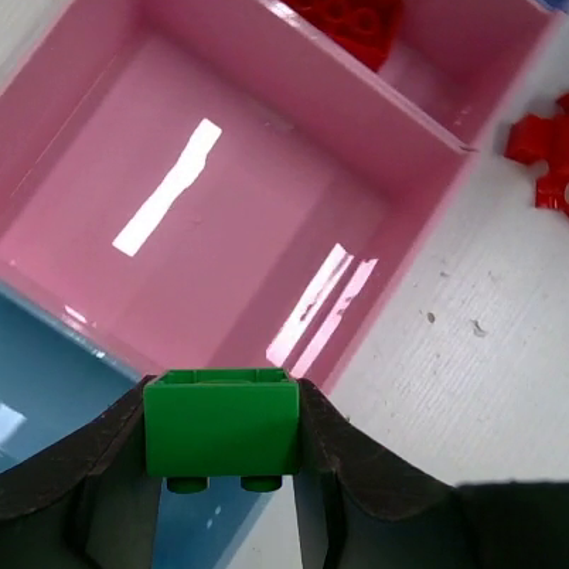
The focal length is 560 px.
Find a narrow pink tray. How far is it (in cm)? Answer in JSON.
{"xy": [191, 179], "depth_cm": 27.9}
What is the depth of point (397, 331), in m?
0.295
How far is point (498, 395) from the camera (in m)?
0.302
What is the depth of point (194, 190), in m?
0.279
